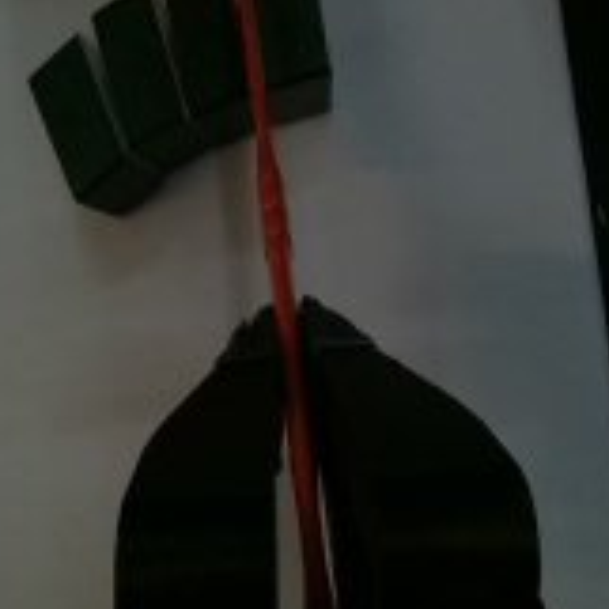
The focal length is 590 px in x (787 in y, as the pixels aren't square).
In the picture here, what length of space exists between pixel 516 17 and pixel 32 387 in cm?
20.5

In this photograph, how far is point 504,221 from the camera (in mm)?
203

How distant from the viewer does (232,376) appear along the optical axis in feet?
0.337

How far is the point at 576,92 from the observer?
200 millimetres

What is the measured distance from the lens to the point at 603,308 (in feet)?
0.650

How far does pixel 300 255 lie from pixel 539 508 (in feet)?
0.332

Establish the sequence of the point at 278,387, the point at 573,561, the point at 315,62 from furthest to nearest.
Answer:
1. the point at 573,561
2. the point at 315,62
3. the point at 278,387

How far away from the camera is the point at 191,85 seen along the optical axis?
7.01 inches

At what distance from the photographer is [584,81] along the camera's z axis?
20.0 cm

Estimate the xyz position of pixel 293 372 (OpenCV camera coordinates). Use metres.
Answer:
(-0.002, 0.010, 0.114)

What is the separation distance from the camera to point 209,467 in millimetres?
79

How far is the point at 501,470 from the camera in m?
0.078

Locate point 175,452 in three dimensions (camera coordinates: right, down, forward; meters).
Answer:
(-0.018, 0.015, 0.082)

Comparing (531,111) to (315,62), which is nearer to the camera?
(315,62)

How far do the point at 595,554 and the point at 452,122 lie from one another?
0.378 ft

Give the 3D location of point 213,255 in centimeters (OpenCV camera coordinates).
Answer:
(-3.4, -1.4, 21.6)

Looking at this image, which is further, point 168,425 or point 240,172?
point 240,172

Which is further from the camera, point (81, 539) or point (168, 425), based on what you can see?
point (81, 539)

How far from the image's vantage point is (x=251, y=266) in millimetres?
214

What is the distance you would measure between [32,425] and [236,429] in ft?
0.555

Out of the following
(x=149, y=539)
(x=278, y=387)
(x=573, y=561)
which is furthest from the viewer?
(x=573, y=561)

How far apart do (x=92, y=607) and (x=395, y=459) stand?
18.1cm
